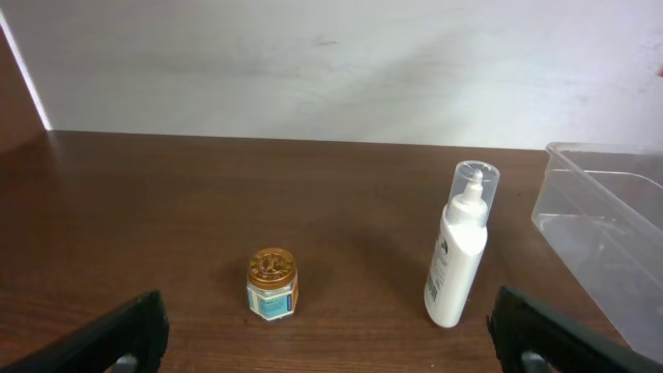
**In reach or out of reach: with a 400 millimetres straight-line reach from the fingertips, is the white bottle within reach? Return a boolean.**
true

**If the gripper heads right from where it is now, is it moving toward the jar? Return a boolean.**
false

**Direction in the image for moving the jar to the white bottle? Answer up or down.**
up

